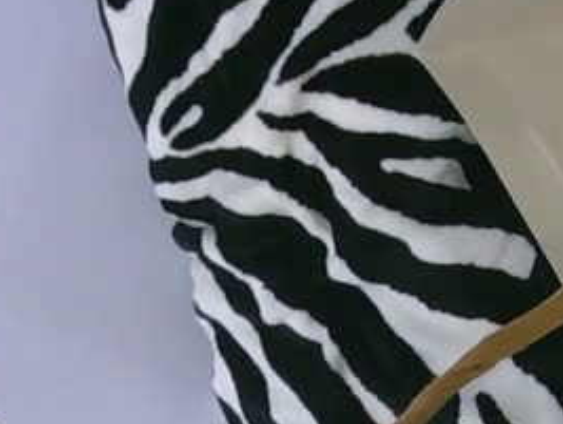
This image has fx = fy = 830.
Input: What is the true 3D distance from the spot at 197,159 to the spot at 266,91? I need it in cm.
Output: I'd say 8.6 cm.
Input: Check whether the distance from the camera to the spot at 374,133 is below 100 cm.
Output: yes
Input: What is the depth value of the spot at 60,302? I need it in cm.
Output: Depth: 69.1 cm.
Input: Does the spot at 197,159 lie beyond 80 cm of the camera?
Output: no
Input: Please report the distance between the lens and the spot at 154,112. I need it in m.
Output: Depth: 0.605 m.
